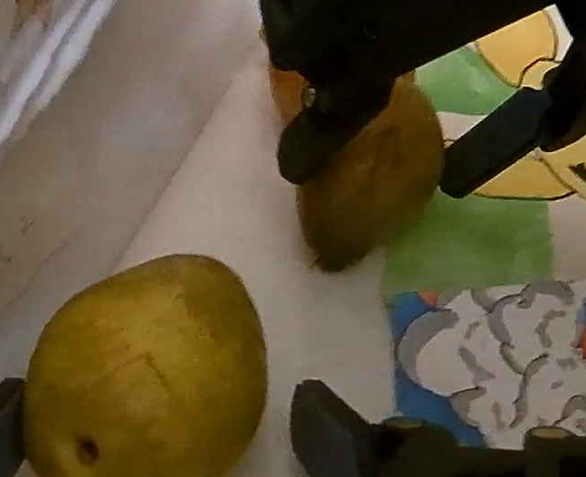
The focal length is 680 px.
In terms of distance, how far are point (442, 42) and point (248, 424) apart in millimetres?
96

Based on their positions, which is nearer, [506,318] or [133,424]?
[133,424]

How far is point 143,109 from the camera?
0.240 meters

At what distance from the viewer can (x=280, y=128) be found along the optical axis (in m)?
0.293

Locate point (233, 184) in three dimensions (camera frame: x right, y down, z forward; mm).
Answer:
(-23, -21, 263)

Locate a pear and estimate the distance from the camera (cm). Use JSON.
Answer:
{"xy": [146, 385], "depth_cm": 12.1}

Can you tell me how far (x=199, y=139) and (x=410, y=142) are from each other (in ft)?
0.348

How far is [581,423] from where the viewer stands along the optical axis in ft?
0.563

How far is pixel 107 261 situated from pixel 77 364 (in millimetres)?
99

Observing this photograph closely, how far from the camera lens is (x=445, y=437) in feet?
0.342

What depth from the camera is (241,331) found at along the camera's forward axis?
5.35 inches

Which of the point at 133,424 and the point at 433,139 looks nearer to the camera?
the point at 133,424

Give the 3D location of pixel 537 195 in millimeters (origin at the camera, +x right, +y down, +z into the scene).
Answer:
(101, -17, 263)

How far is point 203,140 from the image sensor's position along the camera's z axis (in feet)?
0.942

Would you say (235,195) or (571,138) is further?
(235,195)

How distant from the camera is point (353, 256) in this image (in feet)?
0.724

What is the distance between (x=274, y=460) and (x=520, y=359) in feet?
0.255

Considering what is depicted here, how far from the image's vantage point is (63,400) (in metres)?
0.122
